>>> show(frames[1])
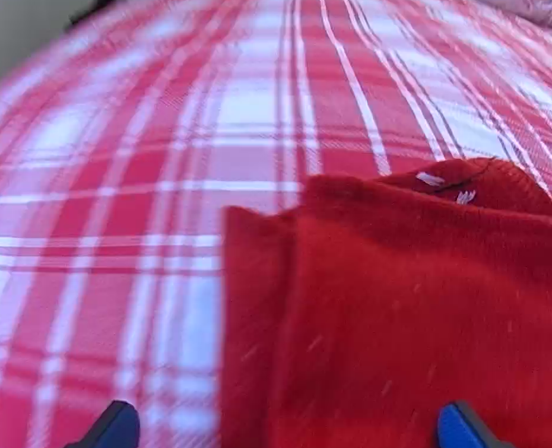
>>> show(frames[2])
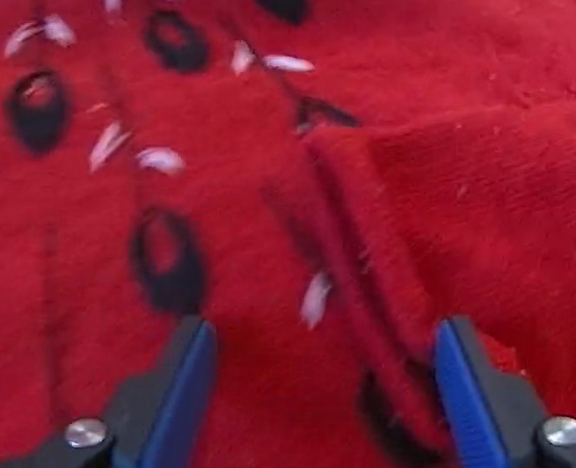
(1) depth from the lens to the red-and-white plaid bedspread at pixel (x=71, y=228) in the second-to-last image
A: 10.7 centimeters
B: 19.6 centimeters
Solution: B
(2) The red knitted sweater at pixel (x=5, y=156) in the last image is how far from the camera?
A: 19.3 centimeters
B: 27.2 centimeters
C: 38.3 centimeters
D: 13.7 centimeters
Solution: D
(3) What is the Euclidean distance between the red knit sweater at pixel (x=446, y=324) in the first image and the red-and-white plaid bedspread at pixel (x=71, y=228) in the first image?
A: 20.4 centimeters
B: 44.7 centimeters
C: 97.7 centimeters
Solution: A
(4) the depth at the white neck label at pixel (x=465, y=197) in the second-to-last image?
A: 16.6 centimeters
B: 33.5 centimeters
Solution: A
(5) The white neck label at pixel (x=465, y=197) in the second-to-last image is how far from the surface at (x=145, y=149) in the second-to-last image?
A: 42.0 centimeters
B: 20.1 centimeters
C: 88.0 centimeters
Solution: B
